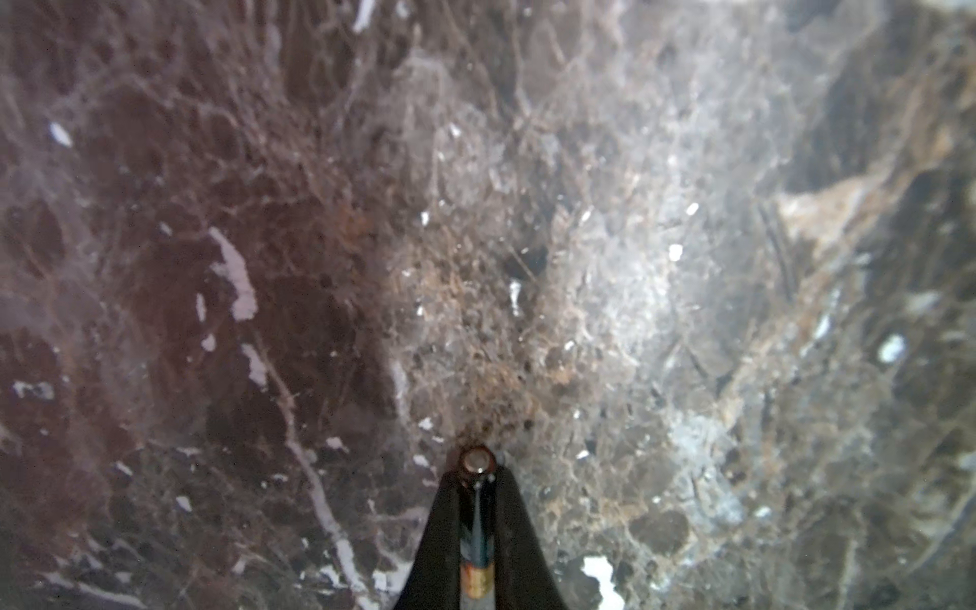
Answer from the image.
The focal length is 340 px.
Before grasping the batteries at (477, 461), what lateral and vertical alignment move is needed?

right by 0.1 cm, then up by 1.1 cm

